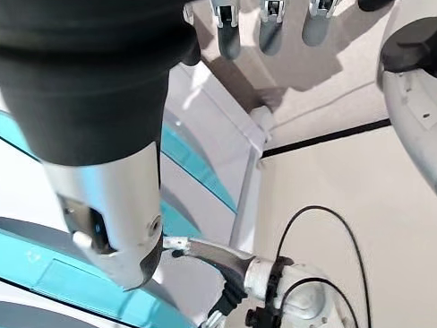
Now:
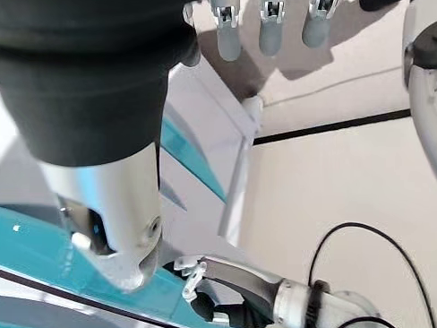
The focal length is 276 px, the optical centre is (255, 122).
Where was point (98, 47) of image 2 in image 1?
on the gripper
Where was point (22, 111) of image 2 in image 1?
on the gripper
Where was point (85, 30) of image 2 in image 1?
on the gripper
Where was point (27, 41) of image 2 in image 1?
on the gripper
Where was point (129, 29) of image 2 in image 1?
on the gripper
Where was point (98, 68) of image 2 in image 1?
on the gripper
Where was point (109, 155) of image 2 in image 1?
on the gripper
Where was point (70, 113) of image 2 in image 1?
on the gripper
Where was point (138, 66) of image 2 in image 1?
on the gripper
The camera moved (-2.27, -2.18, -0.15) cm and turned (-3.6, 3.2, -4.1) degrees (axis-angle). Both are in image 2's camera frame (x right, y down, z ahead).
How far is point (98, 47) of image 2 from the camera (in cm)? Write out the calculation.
In image 1: it moves with the camera, so can't triangulate
Depth ≈ 5.0 cm
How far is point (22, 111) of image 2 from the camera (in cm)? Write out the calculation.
In image 1: it moves with the camera, so can't triangulate
Depth ≈ 5.5 cm
